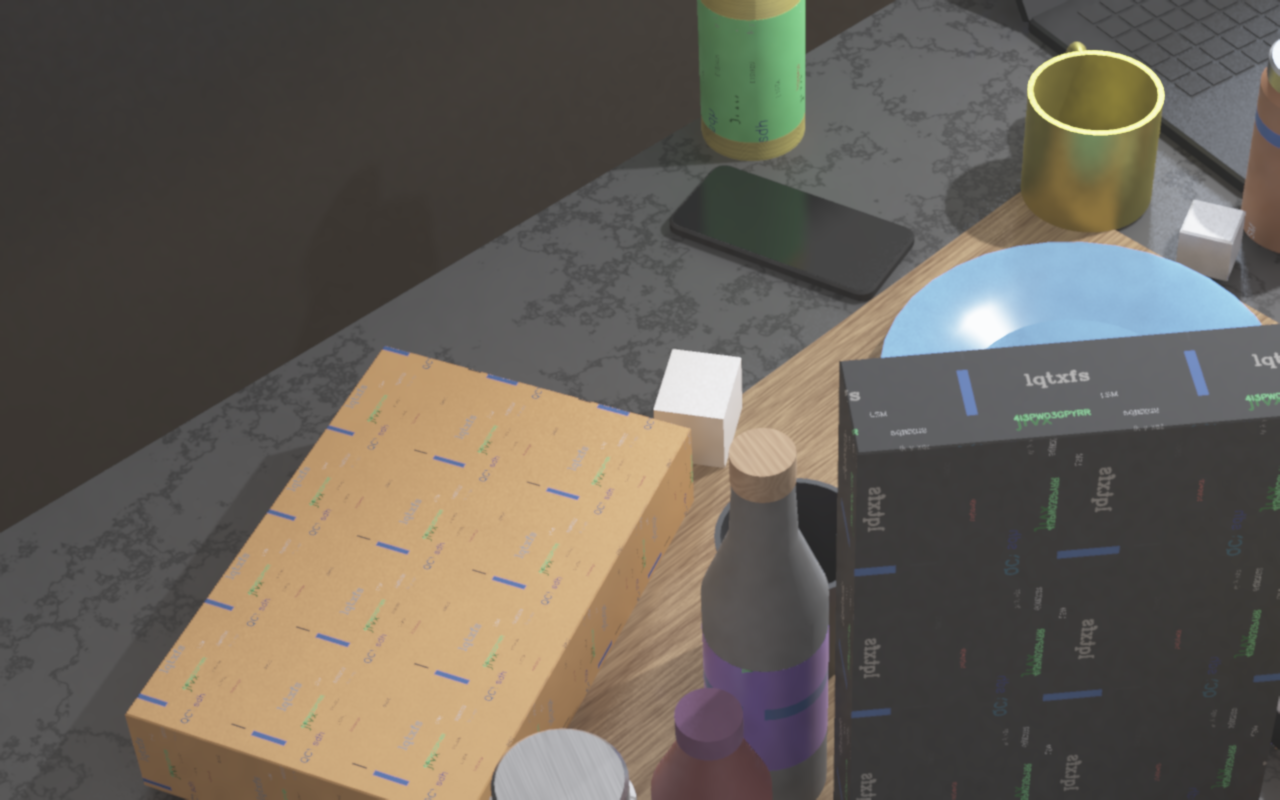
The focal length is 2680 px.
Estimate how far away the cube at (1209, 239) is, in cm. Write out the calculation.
True size ≈ 4.3 cm
Opposite edges: (1201, 274), (1218, 205)
Size in pixels = sqrt((1218 - 1201)^2 + (274 - 205)^2) = 71 px
Distance = focal length * true size / size in pixels = 2680 * 4.3 / 71 = 162.3 cm
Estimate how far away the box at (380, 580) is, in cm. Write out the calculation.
True size ≈ 19.7 cm
Opposite edges: (273, 505), (573, 716)
Size in pixels = sqrt((573 - 273)^2 + (716 - 505)^2) = 367 px
Distance = focal length * true size / size in pixels = 2680 * 19.7 / 367 = 143.9 cm
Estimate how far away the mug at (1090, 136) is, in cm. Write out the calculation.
True size ≈ 11.1 cm
Opposite edges: (1079, 231), (1100, 52)
Size in pixels = sqrt((1100 - 1079)^2 + (231 - 52)^2) = 180 px
Distance = focal length * true size / size in pixels = 2680 * 11.1 / 180 = 165.3 cm
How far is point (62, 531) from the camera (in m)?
1.494
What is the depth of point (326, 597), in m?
1.370
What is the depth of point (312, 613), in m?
1.362
